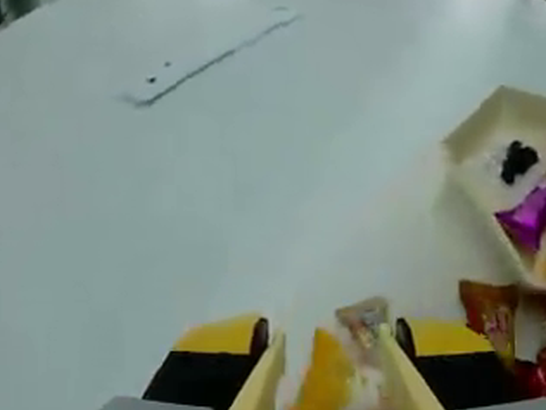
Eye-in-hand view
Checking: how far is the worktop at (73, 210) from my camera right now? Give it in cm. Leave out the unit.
25.0
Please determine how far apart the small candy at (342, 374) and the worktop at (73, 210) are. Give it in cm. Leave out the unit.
22.0
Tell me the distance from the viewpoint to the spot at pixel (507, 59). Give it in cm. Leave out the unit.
35.6
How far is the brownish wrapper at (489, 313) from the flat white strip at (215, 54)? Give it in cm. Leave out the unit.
36.0
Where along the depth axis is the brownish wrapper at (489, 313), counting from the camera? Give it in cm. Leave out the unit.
16.3
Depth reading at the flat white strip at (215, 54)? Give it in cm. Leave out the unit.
37.8
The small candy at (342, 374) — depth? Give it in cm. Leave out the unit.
13.8
